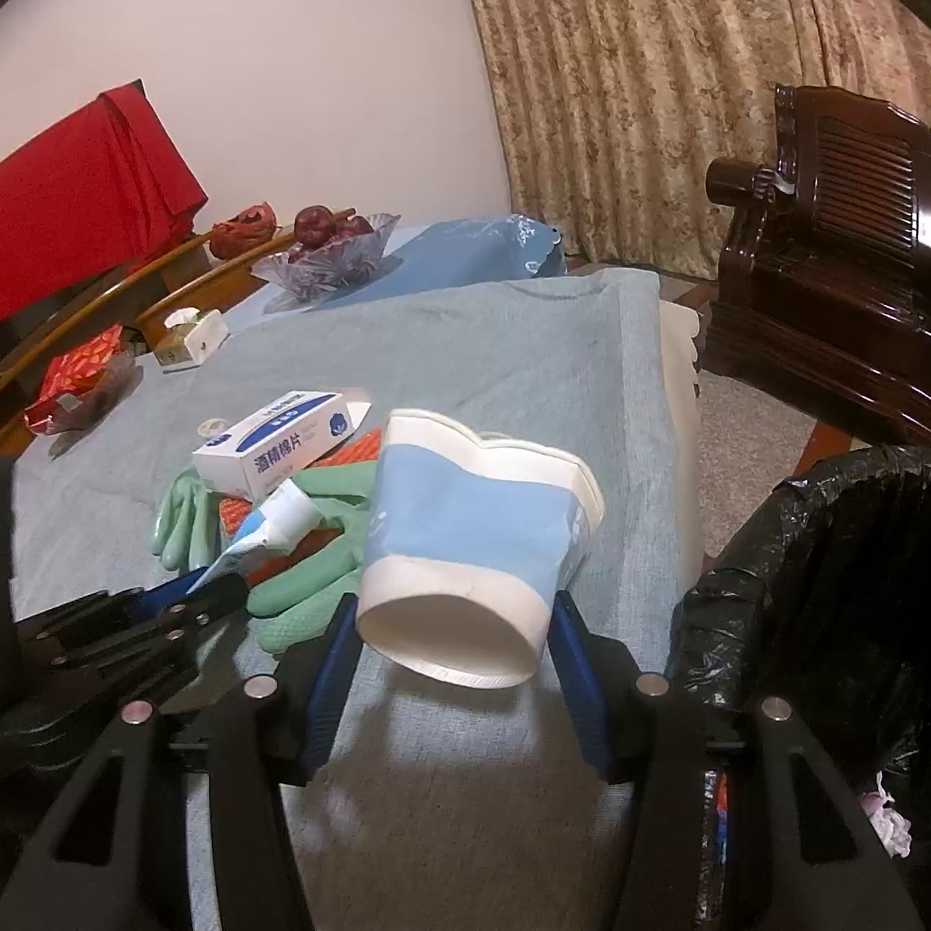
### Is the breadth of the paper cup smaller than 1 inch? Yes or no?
No.

